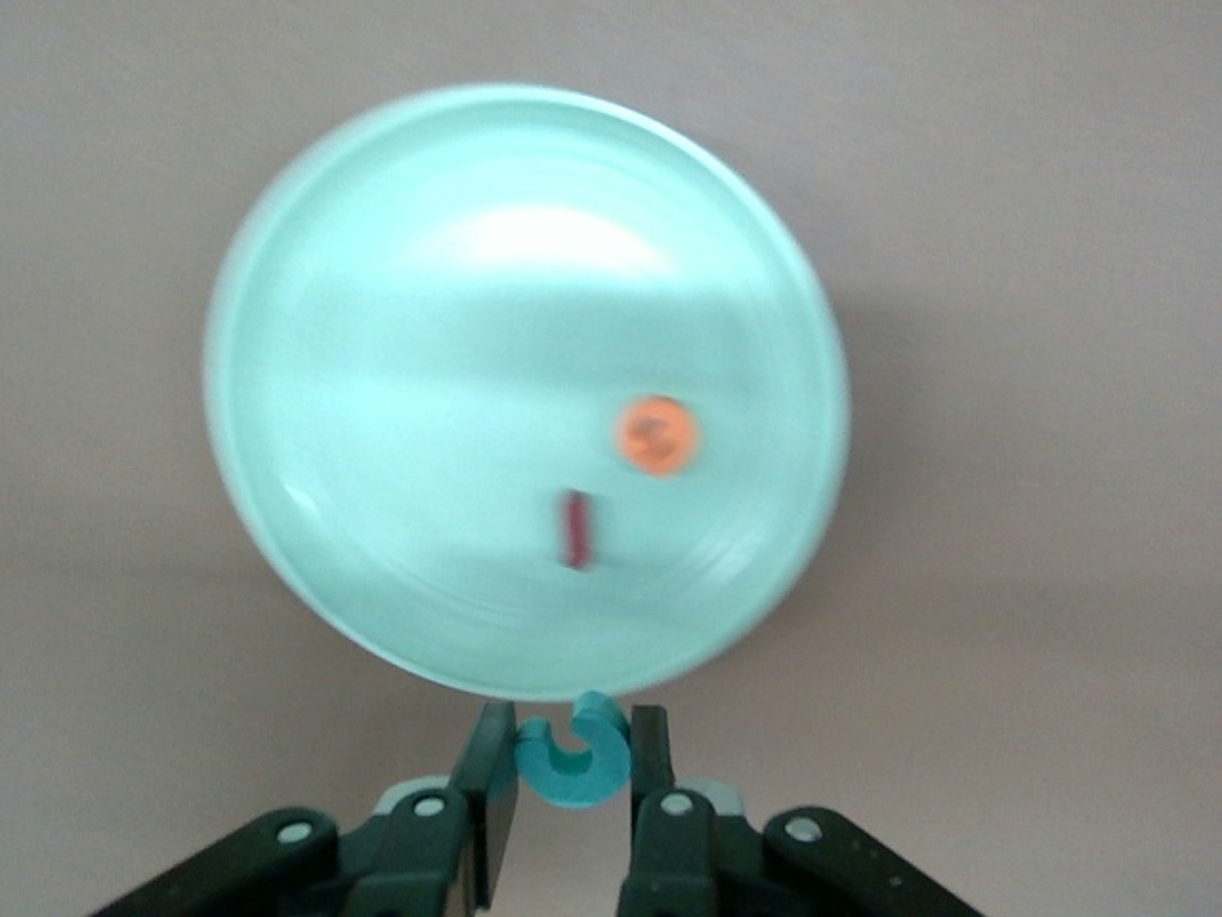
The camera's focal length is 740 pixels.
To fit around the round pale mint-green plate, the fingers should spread 199 millimeters.
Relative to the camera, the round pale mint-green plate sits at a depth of 235 millimeters.
